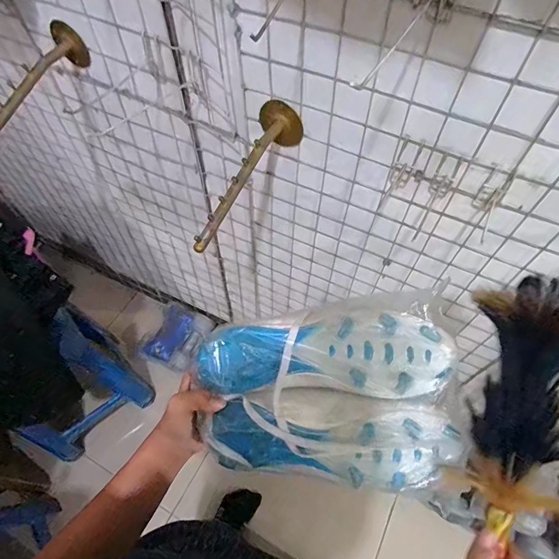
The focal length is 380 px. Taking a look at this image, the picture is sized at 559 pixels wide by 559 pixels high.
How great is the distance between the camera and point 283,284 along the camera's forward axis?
0.98 m

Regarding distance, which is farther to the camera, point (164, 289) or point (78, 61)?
point (164, 289)

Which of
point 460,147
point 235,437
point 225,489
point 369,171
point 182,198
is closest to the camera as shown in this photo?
point 235,437

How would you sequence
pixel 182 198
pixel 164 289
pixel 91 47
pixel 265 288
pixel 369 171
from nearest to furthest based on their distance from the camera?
pixel 369 171, pixel 91 47, pixel 182 198, pixel 265 288, pixel 164 289

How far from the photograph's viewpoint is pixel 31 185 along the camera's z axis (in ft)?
4.14

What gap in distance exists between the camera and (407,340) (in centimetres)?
35.4

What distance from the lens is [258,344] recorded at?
1.218ft

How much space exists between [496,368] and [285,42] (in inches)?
17.92

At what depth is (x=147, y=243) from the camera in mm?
1173

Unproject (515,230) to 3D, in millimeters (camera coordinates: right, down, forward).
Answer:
(344, -70, 551)

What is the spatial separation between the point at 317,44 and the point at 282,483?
1.21 metres

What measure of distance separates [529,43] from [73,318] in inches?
48.85

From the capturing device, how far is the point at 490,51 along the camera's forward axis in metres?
0.40

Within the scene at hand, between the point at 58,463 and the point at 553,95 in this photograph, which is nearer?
the point at 553,95

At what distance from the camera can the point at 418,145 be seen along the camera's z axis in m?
0.52

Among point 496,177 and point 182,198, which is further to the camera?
point 182,198

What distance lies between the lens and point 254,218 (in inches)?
32.61

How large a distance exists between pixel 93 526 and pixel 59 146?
97.1cm

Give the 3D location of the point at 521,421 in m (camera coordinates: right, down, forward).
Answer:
(0.214, 0.126, 0.329)

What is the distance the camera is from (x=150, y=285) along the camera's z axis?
1.45 meters

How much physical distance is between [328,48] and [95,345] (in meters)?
1.13

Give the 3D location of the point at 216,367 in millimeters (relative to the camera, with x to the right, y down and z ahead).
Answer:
(-61, 87, 369)

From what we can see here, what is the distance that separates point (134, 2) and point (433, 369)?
0.63 meters
